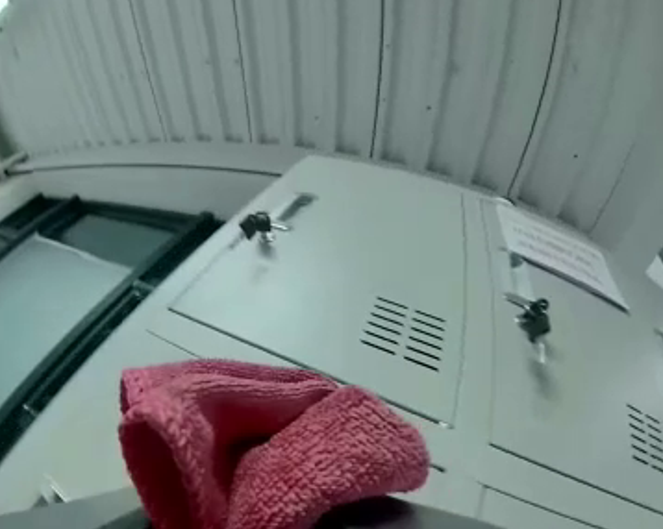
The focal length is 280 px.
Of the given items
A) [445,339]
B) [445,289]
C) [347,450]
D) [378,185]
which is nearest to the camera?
[347,450]

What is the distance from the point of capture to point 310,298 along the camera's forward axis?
26.3 cm

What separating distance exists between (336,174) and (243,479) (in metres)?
0.500

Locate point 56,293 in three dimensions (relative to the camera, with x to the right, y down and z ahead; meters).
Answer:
(-1.715, 0.089, 1.233)

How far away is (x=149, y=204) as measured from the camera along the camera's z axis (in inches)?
76.19

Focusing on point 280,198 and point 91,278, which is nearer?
point 280,198

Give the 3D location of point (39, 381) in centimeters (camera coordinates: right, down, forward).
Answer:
(-117.9, 43.5, 67.2)

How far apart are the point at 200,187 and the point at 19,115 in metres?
3.202

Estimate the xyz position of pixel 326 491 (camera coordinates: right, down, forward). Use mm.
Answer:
(2, 52, 54)

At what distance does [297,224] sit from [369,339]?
7.39 inches

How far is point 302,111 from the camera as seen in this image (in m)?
1.565

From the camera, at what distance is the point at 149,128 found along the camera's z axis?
1.857 metres

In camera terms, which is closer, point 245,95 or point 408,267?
point 408,267

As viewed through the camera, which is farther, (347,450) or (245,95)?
(245,95)

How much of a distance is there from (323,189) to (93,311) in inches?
49.66

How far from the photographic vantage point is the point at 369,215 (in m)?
0.400

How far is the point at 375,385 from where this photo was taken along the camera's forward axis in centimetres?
20.1

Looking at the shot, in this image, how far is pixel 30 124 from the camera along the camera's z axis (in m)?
2.092

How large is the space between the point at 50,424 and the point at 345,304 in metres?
0.278

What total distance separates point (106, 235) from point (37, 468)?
2.423m

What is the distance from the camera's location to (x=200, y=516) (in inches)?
1.75

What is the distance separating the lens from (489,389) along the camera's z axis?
212mm

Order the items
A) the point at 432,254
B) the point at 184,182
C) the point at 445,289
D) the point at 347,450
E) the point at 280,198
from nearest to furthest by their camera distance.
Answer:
the point at 347,450 < the point at 445,289 < the point at 432,254 < the point at 280,198 < the point at 184,182
